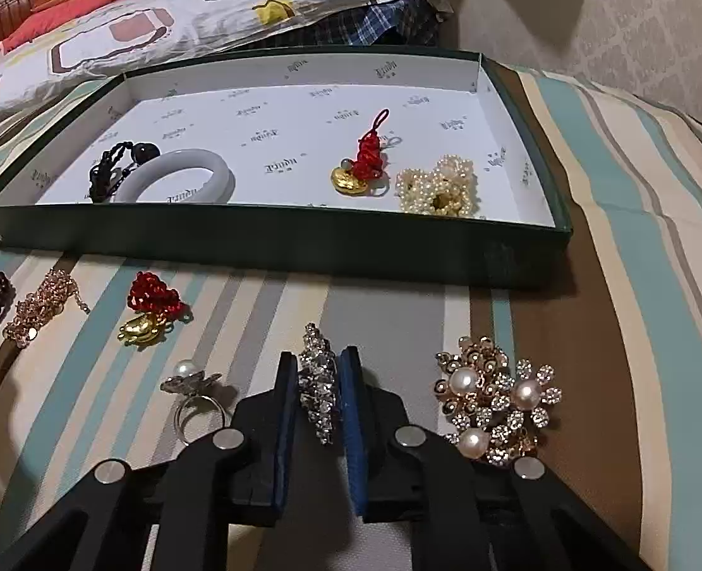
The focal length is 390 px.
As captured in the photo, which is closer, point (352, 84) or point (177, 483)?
point (177, 483)

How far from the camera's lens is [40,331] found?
0.460ft

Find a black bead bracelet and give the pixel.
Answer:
(117,165)

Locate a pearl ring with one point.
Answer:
(193, 386)

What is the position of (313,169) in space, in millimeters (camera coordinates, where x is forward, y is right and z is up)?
(208, -21, 64)

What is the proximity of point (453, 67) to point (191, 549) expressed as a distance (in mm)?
323

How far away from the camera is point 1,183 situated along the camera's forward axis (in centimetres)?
17.9

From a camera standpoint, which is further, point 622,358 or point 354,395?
point 622,358

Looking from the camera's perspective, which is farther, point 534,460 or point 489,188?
point 489,188

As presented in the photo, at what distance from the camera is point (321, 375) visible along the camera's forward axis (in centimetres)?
12.0

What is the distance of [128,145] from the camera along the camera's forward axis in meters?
0.221

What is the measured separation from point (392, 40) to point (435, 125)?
666 millimetres

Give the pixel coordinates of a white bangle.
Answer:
(177,178)

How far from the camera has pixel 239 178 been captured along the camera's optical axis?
0.206 m

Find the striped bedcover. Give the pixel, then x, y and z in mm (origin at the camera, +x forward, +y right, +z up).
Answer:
[644,279], at (150, 145, 1)

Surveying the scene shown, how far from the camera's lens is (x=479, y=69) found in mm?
259

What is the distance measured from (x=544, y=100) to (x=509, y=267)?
8.54 inches

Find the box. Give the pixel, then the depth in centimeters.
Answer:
(265, 241), 14.7 centimeters

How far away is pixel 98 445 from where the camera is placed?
109 millimetres

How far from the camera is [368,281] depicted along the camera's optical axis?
0.157 meters

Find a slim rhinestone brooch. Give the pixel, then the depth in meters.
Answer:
[316,392], 0.116 meters

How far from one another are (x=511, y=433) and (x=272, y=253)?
10.9cm

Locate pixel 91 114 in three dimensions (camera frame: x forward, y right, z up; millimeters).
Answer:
(259, -224, 148)
